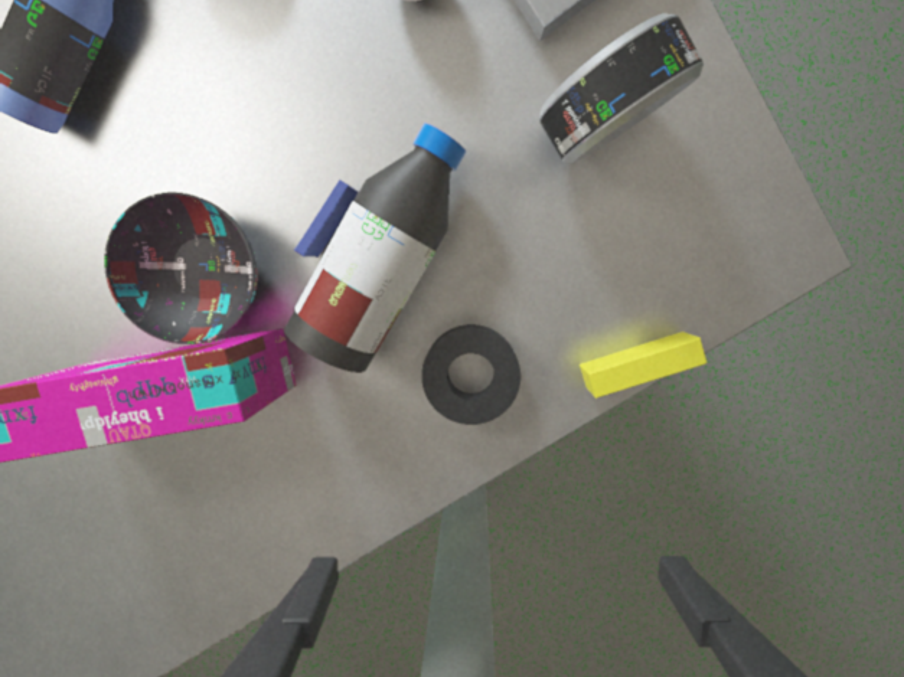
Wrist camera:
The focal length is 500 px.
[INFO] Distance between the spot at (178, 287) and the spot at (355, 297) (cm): 15
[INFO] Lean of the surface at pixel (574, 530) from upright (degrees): 90
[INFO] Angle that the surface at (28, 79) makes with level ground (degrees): 37
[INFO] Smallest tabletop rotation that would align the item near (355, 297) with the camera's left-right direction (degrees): 59
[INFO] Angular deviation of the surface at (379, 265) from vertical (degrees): 74
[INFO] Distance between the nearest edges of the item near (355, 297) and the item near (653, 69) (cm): 5
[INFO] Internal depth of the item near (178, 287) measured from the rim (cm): 3
